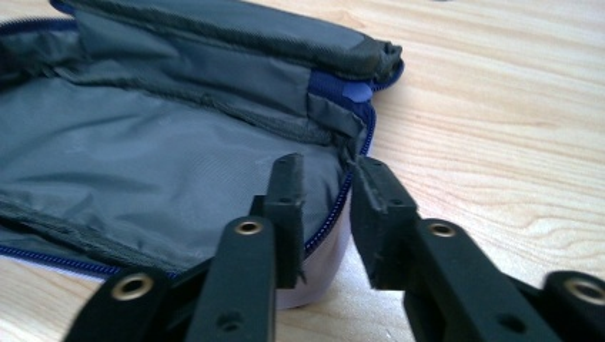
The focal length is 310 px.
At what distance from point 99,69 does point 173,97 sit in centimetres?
5.6

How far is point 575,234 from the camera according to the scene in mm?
145

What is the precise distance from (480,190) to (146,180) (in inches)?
6.53

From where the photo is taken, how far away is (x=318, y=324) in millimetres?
122

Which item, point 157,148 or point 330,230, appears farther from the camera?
point 157,148

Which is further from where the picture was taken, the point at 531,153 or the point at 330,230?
the point at 531,153

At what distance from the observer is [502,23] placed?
0.821ft

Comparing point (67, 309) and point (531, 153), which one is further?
point (531, 153)

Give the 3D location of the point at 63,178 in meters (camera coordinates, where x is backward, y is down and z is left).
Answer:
(-0.148, 0.004, 0.115)

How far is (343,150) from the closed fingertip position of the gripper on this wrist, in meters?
0.050

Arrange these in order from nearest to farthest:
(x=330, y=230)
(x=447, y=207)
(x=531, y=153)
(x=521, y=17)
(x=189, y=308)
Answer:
(x=189, y=308), (x=330, y=230), (x=447, y=207), (x=531, y=153), (x=521, y=17)

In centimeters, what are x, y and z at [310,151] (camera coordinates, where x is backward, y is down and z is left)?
(-16.4, -1.0, -0.4)

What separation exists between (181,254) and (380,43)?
16.3cm

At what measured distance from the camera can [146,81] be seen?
0.610 feet

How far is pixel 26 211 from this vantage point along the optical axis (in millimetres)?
141

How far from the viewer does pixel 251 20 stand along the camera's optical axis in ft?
0.553

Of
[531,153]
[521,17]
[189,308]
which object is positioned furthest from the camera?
[521,17]

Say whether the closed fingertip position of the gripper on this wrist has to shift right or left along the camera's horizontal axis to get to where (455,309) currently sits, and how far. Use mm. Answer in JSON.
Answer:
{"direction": "right", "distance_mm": 17}

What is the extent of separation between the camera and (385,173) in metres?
0.088

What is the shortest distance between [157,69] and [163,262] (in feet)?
0.394

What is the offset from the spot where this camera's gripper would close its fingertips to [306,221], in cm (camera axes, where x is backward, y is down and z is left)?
(-2.1, 1.5, 0.7)

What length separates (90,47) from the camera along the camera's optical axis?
0.189 m

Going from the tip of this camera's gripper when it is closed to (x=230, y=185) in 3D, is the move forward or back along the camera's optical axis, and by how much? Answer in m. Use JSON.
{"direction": "forward", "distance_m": 0.036}

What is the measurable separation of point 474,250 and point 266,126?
0.126 meters

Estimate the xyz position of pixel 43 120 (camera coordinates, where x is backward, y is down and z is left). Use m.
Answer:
(-0.169, -0.028, 0.142)

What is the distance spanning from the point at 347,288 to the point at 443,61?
0.577ft

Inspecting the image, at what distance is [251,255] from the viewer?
0.201 ft
